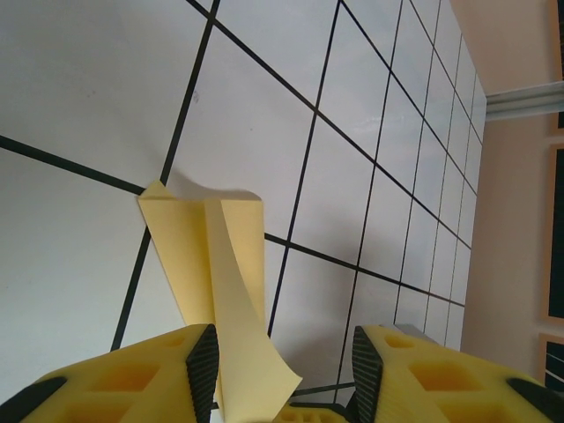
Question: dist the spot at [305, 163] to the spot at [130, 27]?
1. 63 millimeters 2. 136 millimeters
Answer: 2

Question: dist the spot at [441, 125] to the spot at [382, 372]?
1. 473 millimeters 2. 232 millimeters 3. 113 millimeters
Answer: 1

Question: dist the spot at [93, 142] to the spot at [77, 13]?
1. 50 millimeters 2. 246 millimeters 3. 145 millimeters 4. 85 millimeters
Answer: 1

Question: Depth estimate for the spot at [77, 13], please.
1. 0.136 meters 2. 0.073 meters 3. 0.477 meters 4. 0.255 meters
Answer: 1

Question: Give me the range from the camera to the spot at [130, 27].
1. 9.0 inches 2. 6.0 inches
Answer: 2

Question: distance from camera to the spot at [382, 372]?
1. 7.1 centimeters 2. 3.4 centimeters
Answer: 1

